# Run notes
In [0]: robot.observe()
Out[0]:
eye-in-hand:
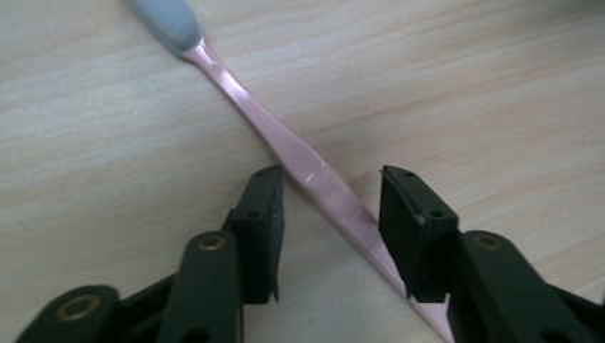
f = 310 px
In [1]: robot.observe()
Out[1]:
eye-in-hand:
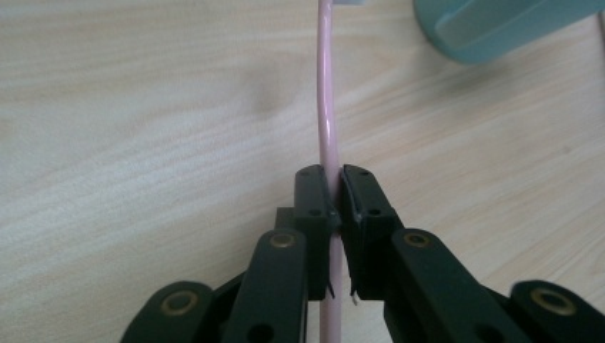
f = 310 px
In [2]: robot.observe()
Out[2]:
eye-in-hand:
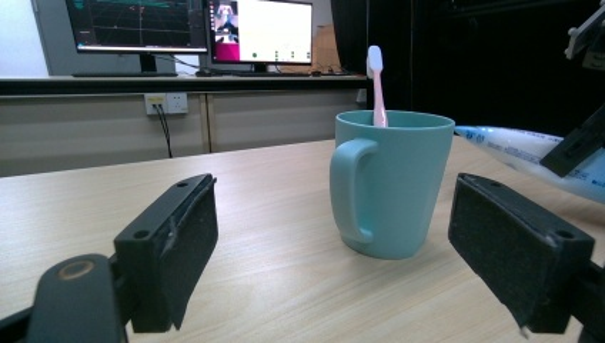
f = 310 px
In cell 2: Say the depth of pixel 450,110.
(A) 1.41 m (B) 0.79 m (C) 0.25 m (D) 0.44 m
A

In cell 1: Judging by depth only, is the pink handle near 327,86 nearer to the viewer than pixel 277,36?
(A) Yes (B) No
A

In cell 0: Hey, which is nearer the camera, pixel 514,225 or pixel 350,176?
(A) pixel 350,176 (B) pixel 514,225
A

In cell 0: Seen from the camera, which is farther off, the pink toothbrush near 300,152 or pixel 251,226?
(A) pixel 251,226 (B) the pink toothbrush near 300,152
B

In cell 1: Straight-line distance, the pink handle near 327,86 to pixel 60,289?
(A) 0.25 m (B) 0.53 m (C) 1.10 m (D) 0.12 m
D

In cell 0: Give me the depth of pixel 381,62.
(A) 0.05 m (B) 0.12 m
B

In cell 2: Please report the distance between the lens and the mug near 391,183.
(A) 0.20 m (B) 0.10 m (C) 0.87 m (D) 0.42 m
A

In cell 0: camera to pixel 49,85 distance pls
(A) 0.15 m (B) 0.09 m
B

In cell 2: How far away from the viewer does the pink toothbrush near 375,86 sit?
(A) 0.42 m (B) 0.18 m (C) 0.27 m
C

